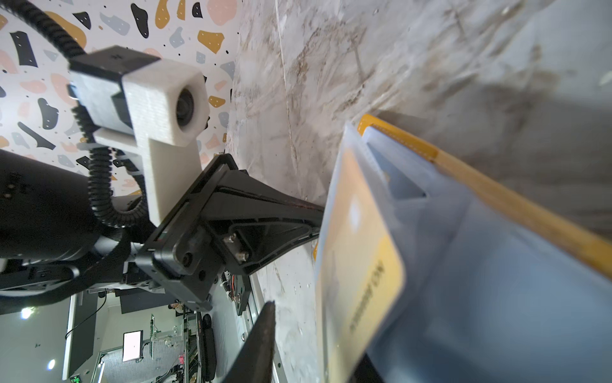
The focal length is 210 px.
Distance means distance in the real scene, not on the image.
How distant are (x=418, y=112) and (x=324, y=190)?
0.080 meters

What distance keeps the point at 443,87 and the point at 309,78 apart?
0.120 meters

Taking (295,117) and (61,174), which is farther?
(295,117)

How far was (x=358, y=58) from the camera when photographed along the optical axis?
134mm

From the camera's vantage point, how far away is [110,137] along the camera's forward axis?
10.5cm

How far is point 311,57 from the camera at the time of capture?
18.4 centimetres

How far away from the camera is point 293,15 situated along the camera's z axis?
21.8 centimetres

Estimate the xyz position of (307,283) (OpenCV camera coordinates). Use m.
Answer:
(0.005, 0.073, 0.179)

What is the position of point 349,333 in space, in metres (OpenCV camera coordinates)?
(0.016, 0.046, 0.073)

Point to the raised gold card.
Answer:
(358, 265)

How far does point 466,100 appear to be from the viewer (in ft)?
0.269

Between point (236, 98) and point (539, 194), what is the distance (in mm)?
464

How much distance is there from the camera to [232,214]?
0.132m

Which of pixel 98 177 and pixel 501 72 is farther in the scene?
pixel 98 177

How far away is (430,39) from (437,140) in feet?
0.140

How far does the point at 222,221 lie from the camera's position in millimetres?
139

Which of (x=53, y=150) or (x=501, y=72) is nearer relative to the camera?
(x=501, y=72)

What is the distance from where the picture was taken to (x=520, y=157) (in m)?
0.068
